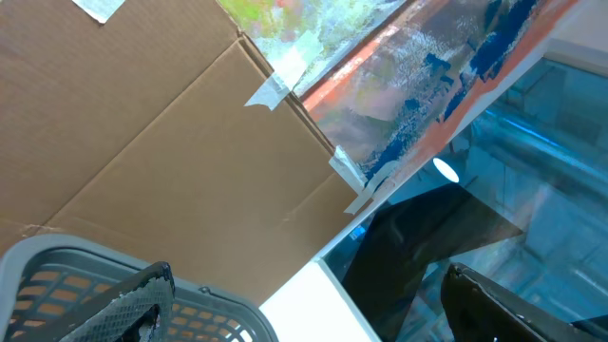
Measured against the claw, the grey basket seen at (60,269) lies left.
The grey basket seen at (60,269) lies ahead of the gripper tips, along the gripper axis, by 0.195 metres.
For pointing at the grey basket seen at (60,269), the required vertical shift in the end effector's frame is down.
